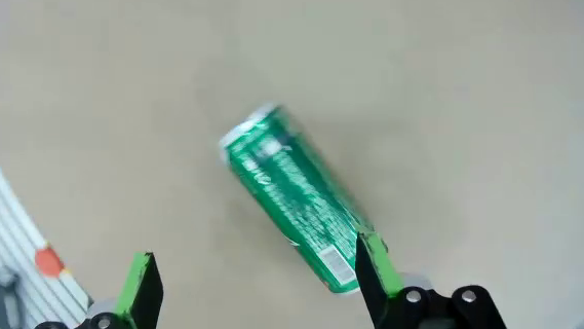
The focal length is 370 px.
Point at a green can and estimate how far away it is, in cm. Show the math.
Position in the image: (267, 150)
Endpoints: (283, 234), (343, 188)
Apparent size = √((343 − 283)² + (234 − 188)²) = 76 px
Physical size ≈ 4.8 cm
Distance from the camera = focal length × physical size ÷ apparent size = 370 × 4.8 ÷ 76 = 23.4 cm
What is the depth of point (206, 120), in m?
0.274
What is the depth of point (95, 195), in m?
0.292
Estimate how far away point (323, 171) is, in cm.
23.1
